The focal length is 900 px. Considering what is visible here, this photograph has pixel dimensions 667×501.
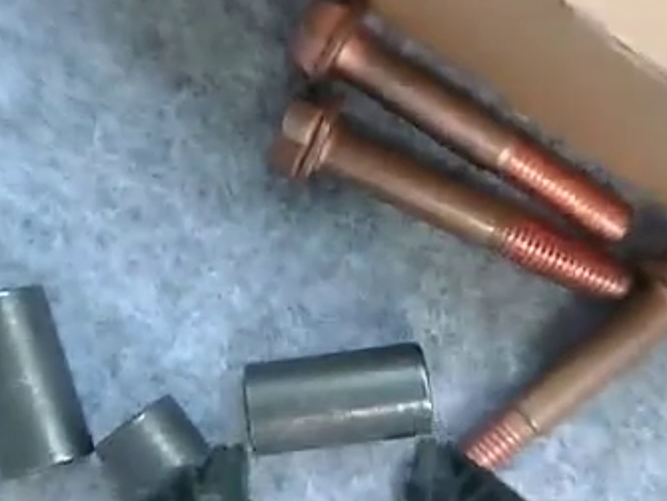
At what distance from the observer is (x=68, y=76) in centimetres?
17.6

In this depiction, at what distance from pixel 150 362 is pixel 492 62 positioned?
82 millimetres

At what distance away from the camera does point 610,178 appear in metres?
0.17

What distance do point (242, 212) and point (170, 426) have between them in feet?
0.14

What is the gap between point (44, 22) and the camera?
17.7 cm

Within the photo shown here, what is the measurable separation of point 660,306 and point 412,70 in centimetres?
6.2

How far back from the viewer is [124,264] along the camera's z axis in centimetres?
17.2

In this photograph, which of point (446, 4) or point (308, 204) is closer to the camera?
point (446, 4)

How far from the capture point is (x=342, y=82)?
174mm

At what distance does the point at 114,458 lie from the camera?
158mm

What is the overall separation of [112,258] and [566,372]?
8.7 centimetres

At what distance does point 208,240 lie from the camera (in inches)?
6.80

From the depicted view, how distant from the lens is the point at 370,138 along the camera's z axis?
168 millimetres

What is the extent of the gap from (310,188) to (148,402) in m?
0.05

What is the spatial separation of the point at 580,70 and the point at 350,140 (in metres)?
0.05

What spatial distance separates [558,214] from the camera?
0.17m

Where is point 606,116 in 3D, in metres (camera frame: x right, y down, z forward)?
(0.042, -0.020, 0.140)

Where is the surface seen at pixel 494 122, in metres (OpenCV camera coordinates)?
(0.029, -0.023, 0.166)

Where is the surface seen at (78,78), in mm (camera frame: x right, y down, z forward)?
(-49, -33, 176)

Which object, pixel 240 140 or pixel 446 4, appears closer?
pixel 446 4

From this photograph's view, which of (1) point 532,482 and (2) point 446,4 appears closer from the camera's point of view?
(2) point 446,4
